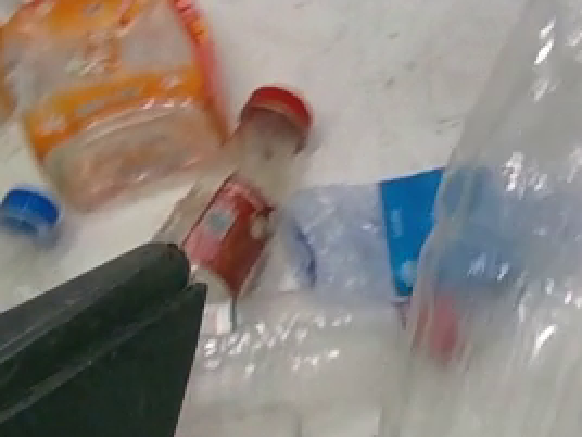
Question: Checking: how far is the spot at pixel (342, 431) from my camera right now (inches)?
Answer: Roughly 18.7 inches from the viewpoint.

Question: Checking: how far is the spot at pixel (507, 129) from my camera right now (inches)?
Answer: Roughly 10.1 inches from the viewpoint.

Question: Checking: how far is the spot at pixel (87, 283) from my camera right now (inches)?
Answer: Roughly 5.1 inches from the viewpoint.

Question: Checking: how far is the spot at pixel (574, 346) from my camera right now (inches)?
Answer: Roughly 9.8 inches from the viewpoint.

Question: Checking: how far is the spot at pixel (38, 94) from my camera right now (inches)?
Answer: Roughly 22.0 inches from the viewpoint.

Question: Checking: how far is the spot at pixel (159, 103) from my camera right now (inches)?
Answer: Roughly 21.0 inches from the viewpoint.

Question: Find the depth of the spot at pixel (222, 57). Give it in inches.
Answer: Looks like 25.0 inches.

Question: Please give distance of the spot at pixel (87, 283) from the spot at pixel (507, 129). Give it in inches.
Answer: Looks like 6.1 inches.

